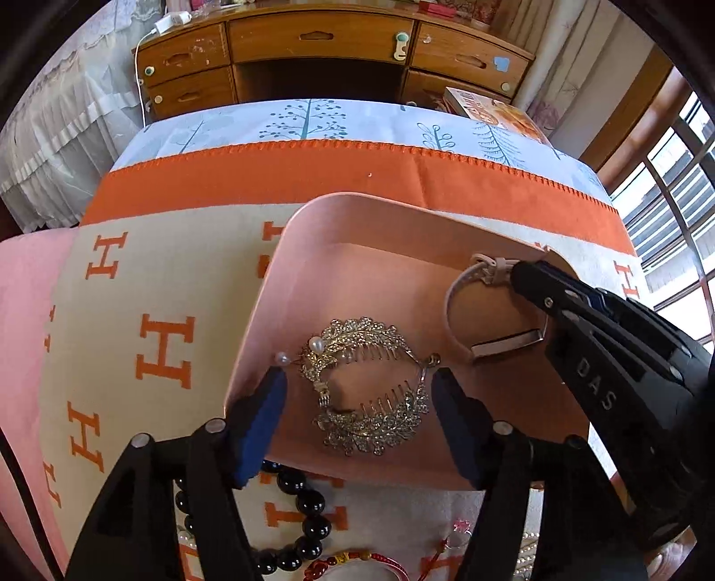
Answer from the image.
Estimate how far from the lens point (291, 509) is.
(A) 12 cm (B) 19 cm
A
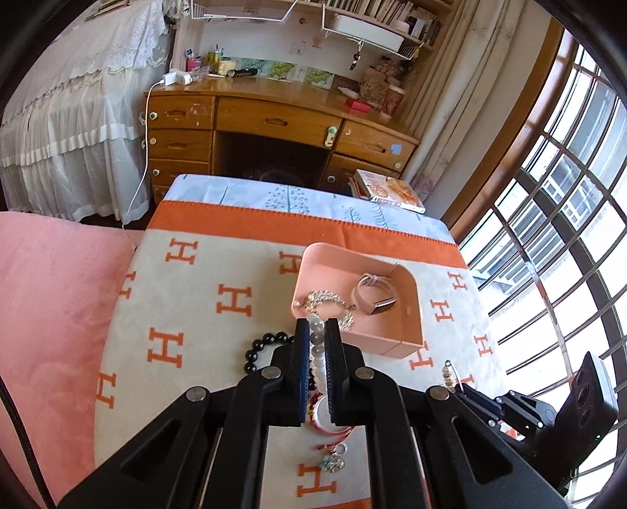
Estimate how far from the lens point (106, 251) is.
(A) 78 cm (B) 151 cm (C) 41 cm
C
